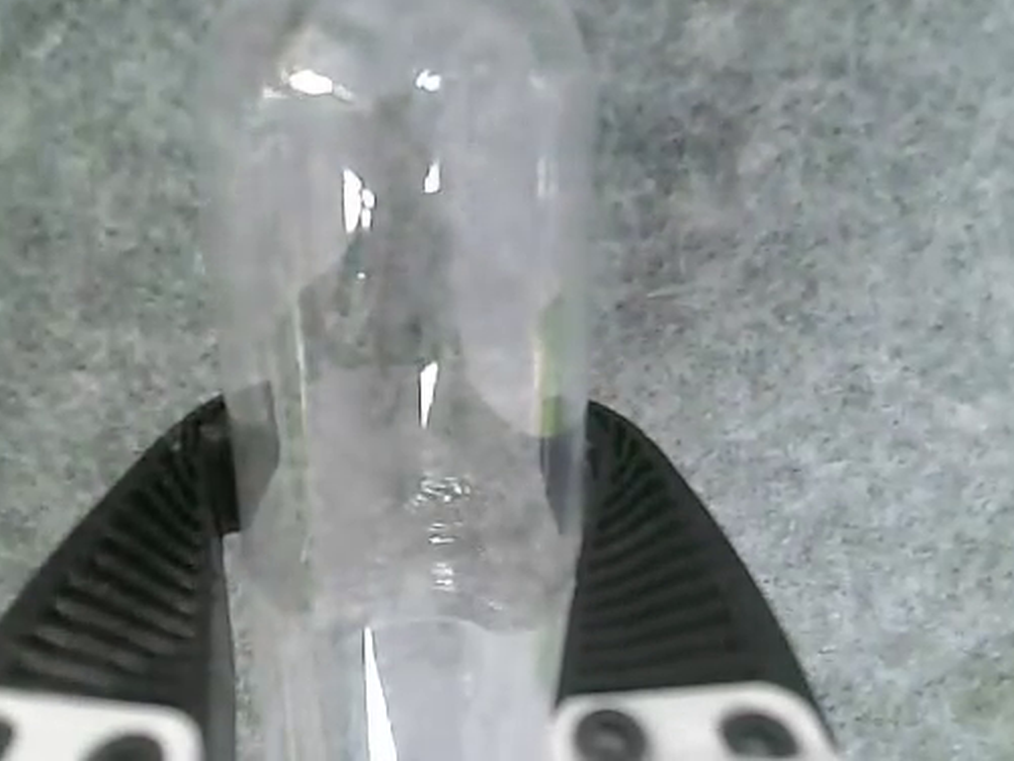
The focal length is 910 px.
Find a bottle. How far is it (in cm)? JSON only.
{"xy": [395, 104], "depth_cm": 11.5}
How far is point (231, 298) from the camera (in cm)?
12.3
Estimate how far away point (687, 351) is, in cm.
14.2
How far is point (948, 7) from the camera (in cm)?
13.2
